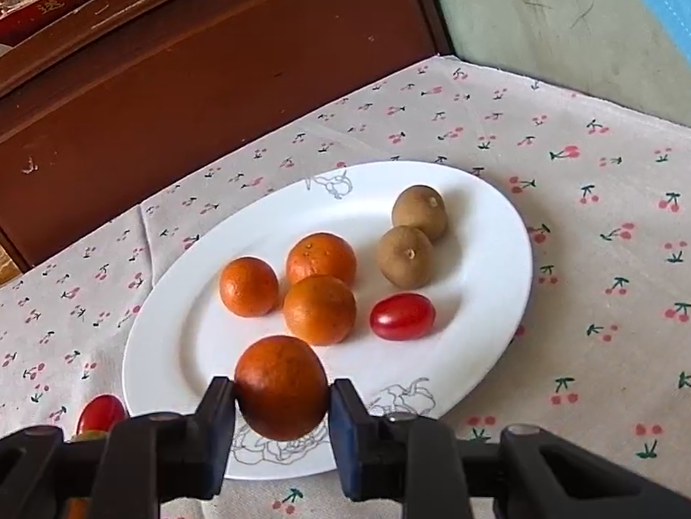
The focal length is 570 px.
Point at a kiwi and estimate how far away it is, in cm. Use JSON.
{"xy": [405, 250], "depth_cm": 23.9}
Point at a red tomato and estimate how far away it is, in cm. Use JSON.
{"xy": [405, 315], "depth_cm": 21.8}
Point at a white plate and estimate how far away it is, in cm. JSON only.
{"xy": [186, 339], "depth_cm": 28.5}
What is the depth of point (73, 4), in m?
0.58
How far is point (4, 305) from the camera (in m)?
0.42
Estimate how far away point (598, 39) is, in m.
0.27
